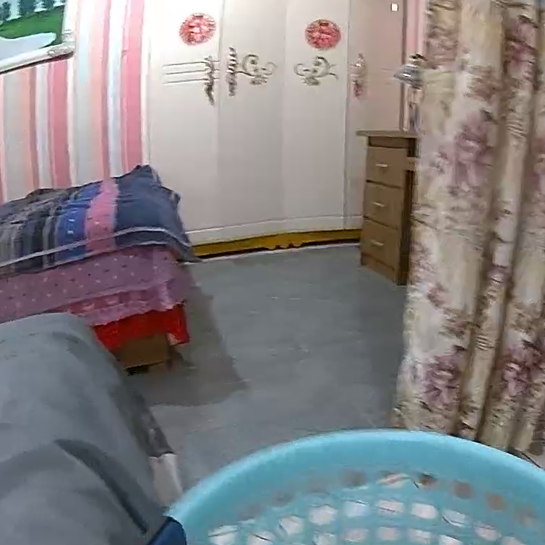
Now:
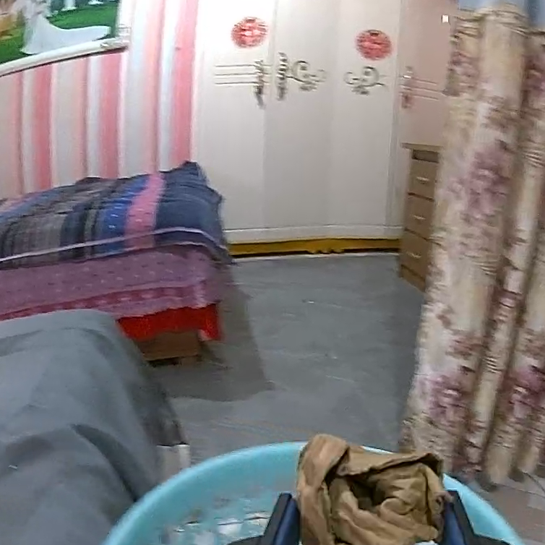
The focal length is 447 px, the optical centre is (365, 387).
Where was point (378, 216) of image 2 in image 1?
[335, 207]
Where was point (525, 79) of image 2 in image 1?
[505, 49]
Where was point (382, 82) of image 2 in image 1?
[333, 71]
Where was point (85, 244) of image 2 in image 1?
[43, 253]
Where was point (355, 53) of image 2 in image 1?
[305, 44]
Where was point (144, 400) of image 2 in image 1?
[127, 406]
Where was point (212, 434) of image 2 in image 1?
[189, 440]
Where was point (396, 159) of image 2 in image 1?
[351, 148]
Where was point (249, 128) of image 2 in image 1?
[201, 126]
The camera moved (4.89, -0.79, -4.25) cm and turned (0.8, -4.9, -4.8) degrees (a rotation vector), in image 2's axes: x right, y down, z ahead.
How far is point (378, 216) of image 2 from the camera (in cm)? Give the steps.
Same point in image 1: (335, 207)
Lens distortion: too large to triangulate
Estimated depth ≈ 272.2 cm
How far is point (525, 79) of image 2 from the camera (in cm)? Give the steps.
Same point in image 1: (505, 49)
Lens distortion: too large to triangulate
Estimated depth ≈ 53.7 cm
